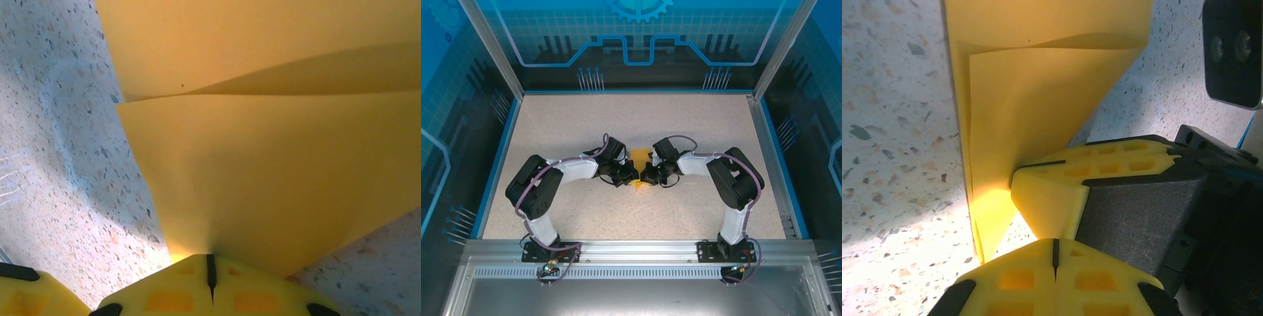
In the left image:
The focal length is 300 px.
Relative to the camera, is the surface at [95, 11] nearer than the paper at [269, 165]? no
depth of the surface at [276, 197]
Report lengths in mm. The camera sees the surface at [276, 197] at a depth of 66 millimeters.
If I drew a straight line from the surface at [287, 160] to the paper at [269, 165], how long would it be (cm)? distance from the surface at [287, 160] to the paper at [269, 165] is roughly 0.5 centimeters
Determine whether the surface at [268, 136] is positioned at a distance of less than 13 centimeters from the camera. yes
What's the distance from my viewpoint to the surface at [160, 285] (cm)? From the viewpoint of this photo, the surface at [160, 285] is 7.1 centimeters away.
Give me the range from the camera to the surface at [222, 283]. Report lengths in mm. The camera sees the surface at [222, 283] at a depth of 71 millimeters.
